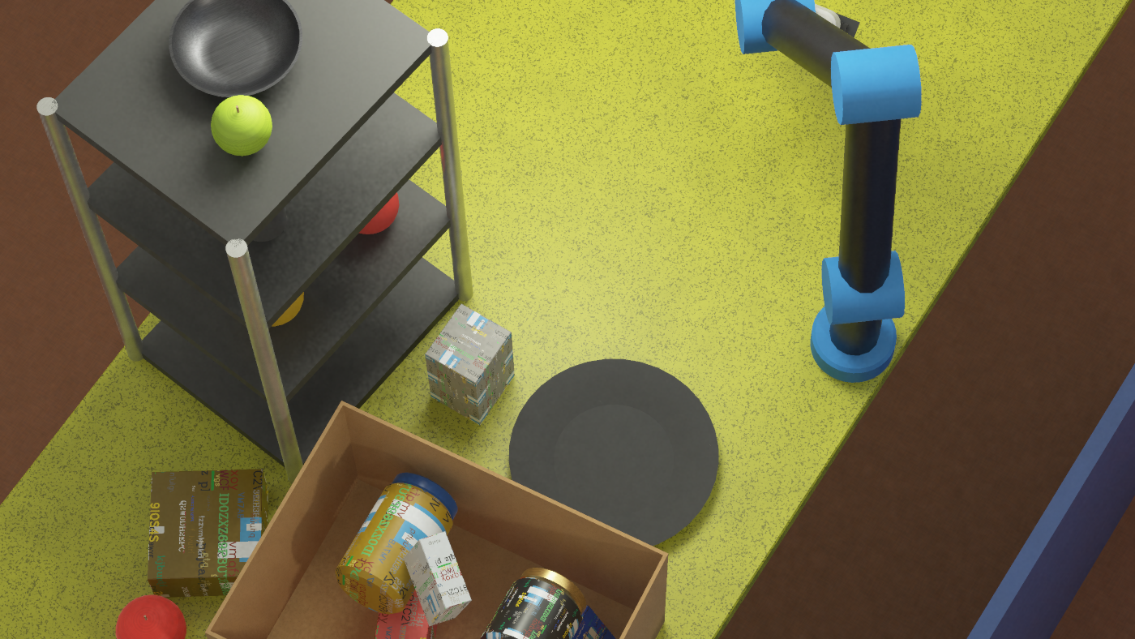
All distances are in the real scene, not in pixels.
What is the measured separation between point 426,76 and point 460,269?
32.8 centimetres

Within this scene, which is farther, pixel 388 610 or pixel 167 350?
pixel 167 350

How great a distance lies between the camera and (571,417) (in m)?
3.314

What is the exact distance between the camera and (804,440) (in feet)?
10.836

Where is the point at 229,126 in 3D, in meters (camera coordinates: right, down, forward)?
(-0.332, -0.189, 2.753)

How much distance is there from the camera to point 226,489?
321.8cm

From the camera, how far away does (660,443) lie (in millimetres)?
3299

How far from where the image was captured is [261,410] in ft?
10.861

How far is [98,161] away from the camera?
14.894 feet

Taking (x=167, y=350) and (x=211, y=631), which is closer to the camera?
(x=211, y=631)

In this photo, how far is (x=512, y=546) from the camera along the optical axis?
322.7 centimetres

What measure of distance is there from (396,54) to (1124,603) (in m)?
1.819

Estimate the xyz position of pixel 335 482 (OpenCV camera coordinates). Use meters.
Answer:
(-0.264, 0.186, 3.195)

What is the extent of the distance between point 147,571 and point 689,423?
2.133 feet

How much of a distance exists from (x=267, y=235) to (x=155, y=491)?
1.359 ft

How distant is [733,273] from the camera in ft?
11.147

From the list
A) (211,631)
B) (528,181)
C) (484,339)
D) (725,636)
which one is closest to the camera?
(211,631)
